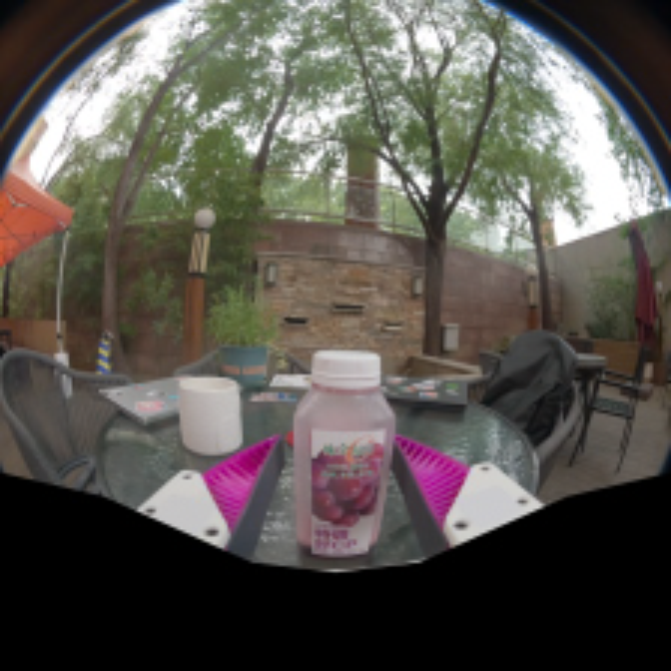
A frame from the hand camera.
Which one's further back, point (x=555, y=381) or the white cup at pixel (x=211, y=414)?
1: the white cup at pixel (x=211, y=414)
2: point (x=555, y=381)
2: point (x=555, y=381)

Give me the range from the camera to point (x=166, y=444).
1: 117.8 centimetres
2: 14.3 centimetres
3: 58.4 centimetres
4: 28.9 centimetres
4: 28.9 centimetres

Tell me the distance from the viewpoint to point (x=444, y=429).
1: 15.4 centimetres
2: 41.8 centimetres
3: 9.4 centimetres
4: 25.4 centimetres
2: 41.8 centimetres

